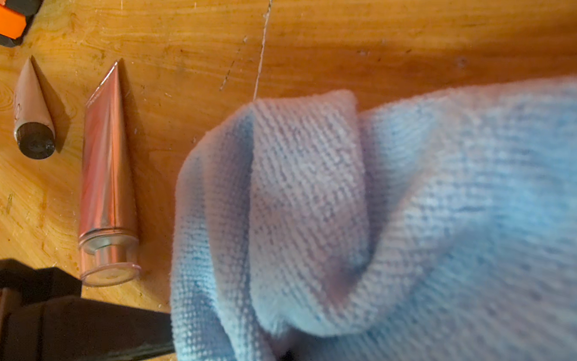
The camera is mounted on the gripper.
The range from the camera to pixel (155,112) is 20.3 centimetres.
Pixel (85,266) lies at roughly 17.0 centimetres from the camera.
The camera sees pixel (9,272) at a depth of 9.2 centimetres.
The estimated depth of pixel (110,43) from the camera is 25.0 centimetres.
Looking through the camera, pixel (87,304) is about 9.2 centimetres away.
